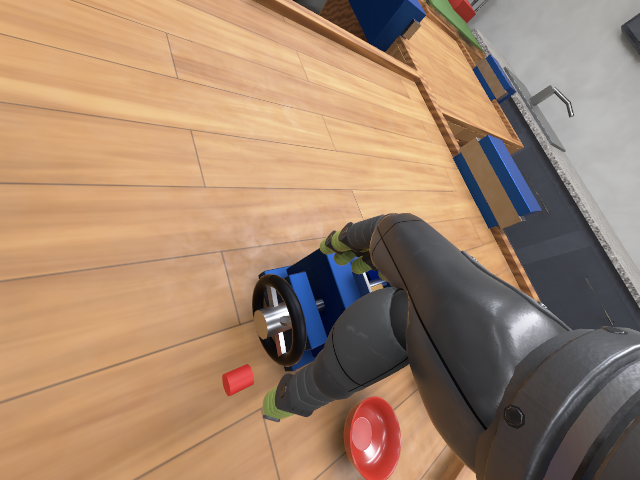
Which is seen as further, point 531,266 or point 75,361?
point 531,266

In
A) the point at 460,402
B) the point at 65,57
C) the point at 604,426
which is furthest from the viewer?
the point at 65,57

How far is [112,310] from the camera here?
1.068 feet

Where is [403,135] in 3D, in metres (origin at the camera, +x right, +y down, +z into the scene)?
(0.318, -0.398, 1.010)

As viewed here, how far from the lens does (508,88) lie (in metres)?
2.230

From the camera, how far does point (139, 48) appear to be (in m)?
0.491

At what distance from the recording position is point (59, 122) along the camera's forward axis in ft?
1.216

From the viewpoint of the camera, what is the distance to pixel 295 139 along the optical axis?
0.644m

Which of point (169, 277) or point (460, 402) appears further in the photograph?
point (169, 277)

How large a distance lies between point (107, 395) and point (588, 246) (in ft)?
13.536

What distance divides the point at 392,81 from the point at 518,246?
3252mm

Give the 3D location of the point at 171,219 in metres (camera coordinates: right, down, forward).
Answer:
(-0.227, -0.031, 0.407)

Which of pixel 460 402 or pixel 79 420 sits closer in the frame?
pixel 460 402

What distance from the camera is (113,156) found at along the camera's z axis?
0.394 m

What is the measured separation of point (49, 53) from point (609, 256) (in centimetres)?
418.0

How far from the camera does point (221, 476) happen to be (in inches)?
12.76

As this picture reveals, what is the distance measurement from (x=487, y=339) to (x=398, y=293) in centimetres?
3.6

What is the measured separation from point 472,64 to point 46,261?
3.160 m

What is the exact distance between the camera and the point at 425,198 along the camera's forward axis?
0.914 meters

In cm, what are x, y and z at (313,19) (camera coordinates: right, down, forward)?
(-2.2, -73.3, 88.3)

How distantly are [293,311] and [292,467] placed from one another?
0.253m

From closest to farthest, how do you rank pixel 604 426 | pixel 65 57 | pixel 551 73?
pixel 604 426, pixel 65 57, pixel 551 73

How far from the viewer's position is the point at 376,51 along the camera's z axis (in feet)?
3.625
